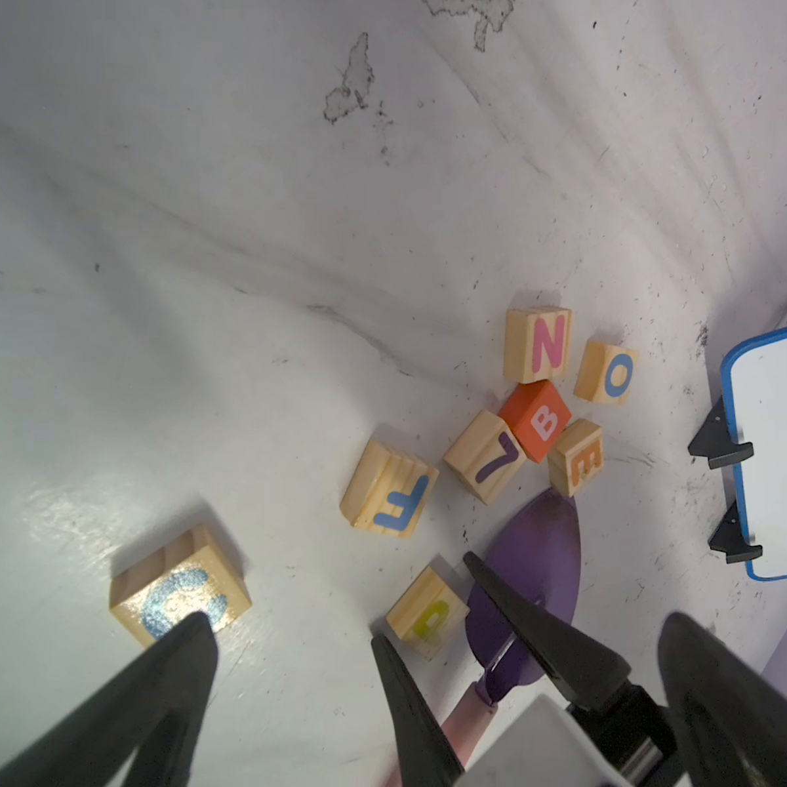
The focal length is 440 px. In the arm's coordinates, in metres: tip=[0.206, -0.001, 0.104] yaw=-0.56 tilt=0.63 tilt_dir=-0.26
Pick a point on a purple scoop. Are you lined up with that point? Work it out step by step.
Purple scoop: at (532, 566)
Going straight down, the gripper lands at: (306, 471)
Error right in the picture ≈ 0.109 m
Error up in the picture ≈ -0.077 m
Picture right, in the arm's axes = (cos(yaw), sin(yaw)) = (cos(-0.56), sin(-0.56)) = (0.847, -0.531)
Picture up, in the arm's axes = (-sin(yaw), cos(yaw)) = (0.531, 0.847)
Move = error right × picture right + error up × picture up = 0.109 × (0.847, -0.531) + (-0.077) × (0.531, 0.847) = (0.051, -0.123) m
Target = tip + move = (0.206, -0.001) + (0.051, -0.123) = (0.257, -0.124) m
Distance to move = √(0.051² + (-0.123)²) = 0.133 m
Lined up (within 0.02 m)? 0.133 ≥ 0.02, so no
